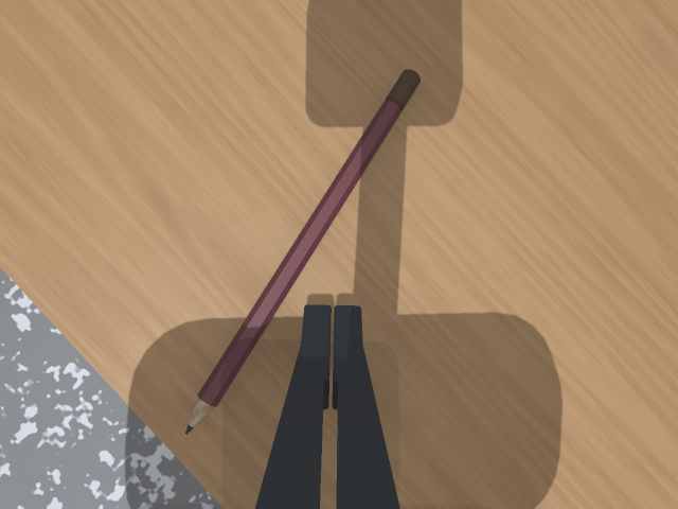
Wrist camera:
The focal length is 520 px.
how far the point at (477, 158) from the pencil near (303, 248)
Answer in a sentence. From the point at (477, 158) to the pencil near (303, 248) it is 2.8 in.
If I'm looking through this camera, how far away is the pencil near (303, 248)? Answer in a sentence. The range from the camera to the pencil near (303, 248) is 6.8 in.
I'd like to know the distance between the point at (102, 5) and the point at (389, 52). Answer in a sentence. The actual distance between the point at (102, 5) and the point at (389, 52) is close to 4.0 in.
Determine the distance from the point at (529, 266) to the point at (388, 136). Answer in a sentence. The segment joining the point at (529, 266) and the point at (388, 136) has a length of 2.7 in.
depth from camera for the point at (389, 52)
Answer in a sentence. Measured from the camera, the point at (389, 52) is 7.5 in away.
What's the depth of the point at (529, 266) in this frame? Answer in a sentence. The estimated depth of the point at (529, 266) from the camera is 7.4 in.
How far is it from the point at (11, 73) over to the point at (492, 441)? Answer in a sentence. In the real scene, the point at (11, 73) and the point at (492, 441) are separated by 8.1 in, point to point.
